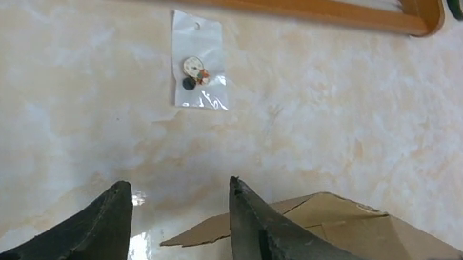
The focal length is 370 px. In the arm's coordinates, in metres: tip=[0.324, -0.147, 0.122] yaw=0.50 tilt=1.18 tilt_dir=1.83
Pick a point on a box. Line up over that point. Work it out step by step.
Box: pixel (324, 222)
Spot straight below the gripper: (99, 206)
Offset right in the image ≈ 0.107 m
Offset up in the image ≈ -0.011 m
Image right, in the arm's axes = (cos(yaw), sin(yaw)) = (cos(0.50), sin(0.50)) = (0.878, 0.479)
Image up, in the arm's axes = (-sin(yaw), cos(yaw)) = (-0.479, 0.878)
Move = offset right × image right + offset up × image up = 0.107 × (0.878, 0.479) + (-0.011) × (-0.479, 0.878) = (0.099, 0.042) m
Target = tip + move = (0.324, -0.147) + (0.099, 0.042) = (0.423, -0.105) m
Distance to move = √(0.099² + 0.042²) = 0.108 m
Lined up already (within 0.02 m)? 0.108 ≥ 0.02, so no
